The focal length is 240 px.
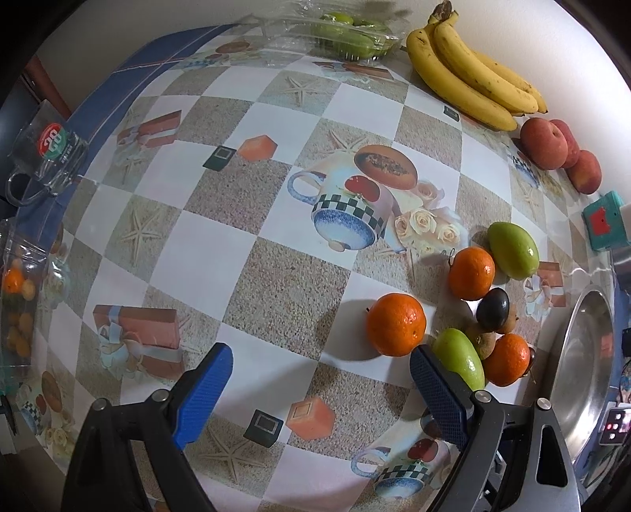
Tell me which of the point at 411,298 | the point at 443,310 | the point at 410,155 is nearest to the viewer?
the point at 411,298

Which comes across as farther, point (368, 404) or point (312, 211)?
point (312, 211)

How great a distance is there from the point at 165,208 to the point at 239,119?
0.104 metres

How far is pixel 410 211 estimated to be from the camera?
0.562 feet

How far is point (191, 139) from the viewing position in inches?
6.83

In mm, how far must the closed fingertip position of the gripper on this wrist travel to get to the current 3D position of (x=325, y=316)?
26

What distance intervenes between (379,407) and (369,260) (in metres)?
0.101

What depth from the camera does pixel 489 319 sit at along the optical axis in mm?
131

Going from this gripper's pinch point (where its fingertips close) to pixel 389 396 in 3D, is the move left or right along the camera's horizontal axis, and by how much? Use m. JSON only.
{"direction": "right", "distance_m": 0.048}

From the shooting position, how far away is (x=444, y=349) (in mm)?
129

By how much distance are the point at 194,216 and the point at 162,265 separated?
44 mm

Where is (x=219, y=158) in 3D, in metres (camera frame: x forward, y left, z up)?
(0.171, 0.083, 0.099)

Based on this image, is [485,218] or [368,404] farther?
[485,218]

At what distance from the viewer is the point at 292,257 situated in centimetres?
16.0

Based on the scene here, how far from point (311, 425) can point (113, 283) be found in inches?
7.42

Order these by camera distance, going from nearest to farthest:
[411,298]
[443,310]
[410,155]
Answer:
[411,298]
[443,310]
[410,155]

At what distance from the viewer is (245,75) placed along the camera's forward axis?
190 millimetres

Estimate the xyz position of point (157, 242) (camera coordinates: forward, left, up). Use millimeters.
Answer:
(155, 124, 27)

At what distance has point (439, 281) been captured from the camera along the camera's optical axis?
0.535 feet

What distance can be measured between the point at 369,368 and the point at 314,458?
0.076 metres

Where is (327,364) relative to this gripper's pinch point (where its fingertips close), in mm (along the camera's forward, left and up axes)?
(17, -5, -21)

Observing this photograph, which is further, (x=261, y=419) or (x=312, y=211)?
(x=312, y=211)

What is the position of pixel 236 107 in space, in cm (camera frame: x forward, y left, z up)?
(18.1, 8.0, 16.3)

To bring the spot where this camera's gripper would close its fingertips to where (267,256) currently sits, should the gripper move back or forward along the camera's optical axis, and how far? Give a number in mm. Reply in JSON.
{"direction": "forward", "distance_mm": 28}

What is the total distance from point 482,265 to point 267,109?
22.0 centimetres

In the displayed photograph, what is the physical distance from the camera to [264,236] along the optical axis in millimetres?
161

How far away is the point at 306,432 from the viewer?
13.6 cm
